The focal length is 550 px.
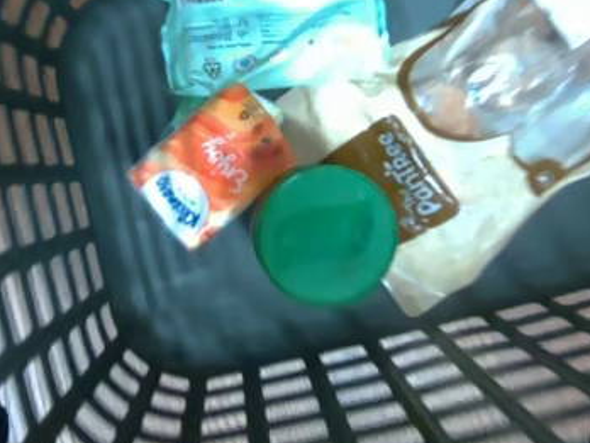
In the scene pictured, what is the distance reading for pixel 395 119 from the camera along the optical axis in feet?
1.068

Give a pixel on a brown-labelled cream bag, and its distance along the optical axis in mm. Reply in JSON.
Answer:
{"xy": [416, 182], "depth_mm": 329}

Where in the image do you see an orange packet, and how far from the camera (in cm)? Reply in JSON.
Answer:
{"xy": [211, 167], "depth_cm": 28.4}

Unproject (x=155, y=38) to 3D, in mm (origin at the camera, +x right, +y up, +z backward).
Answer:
(-82, 107, -318)

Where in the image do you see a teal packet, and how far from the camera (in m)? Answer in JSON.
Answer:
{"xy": [270, 22], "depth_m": 0.298}

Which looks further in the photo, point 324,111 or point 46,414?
point 324,111

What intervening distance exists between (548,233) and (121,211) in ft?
0.858

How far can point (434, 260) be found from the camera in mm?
337

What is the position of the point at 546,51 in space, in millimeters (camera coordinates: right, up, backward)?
(149, 101, -331)

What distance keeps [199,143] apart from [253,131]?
0.094 feet

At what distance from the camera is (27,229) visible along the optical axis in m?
0.237

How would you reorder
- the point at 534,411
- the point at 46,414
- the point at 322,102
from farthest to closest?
the point at 322,102 > the point at 534,411 > the point at 46,414

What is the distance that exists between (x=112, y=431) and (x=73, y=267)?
0.084 metres

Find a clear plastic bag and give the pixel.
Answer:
[541,56]

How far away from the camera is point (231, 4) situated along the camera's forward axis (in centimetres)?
29.8

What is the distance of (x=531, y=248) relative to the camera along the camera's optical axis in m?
0.346

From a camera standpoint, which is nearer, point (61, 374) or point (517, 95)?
point (61, 374)

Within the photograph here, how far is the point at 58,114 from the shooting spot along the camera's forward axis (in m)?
0.296

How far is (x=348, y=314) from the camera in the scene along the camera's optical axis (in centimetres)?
33.8

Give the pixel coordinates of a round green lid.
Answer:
(324,235)

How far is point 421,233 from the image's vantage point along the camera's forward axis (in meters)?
0.332

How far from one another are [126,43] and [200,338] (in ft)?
0.590
